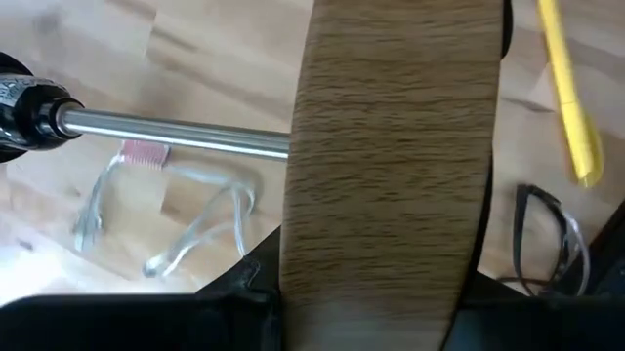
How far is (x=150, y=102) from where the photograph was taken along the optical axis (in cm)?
29.0

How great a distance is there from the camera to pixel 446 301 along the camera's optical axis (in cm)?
6.0

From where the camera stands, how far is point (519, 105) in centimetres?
23.9

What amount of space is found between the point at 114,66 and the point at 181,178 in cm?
11.9

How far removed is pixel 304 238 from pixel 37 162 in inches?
15.44

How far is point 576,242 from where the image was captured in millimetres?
251

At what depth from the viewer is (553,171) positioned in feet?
0.80

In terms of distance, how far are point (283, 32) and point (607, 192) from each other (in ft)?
0.93

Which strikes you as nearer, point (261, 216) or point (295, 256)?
point (295, 256)

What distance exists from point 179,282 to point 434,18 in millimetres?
344

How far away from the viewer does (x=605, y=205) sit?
243 millimetres

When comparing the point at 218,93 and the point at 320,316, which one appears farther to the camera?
the point at 218,93

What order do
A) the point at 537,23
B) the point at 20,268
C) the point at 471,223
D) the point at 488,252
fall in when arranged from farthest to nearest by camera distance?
1. the point at 20,268
2. the point at 488,252
3. the point at 537,23
4. the point at 471,223

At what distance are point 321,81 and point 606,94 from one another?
0.27 meters

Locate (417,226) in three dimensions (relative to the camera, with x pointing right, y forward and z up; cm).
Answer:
(1.9, 5.9, -0.9)

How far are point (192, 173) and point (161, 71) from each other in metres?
0.10

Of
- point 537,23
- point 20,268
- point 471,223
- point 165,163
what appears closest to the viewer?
point 471,223

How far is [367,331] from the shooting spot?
0.06m

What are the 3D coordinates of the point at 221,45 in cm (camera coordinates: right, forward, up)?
(-8.0, 26.8, 11.3)

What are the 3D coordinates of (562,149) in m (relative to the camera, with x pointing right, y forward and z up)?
(0.190, 0.240, 0.022)

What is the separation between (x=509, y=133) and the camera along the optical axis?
24.5 cm

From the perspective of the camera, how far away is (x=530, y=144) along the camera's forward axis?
244 millimetres

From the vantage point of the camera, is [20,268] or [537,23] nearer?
[537,23]
